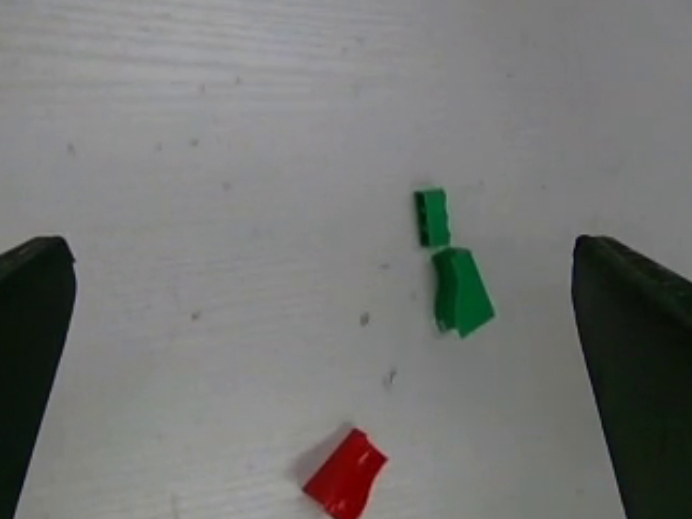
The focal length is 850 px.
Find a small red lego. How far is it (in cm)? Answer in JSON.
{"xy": [346, 479], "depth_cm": 32.3}
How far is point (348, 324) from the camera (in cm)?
33.4
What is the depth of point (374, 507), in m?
0.34
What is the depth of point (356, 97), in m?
0.34
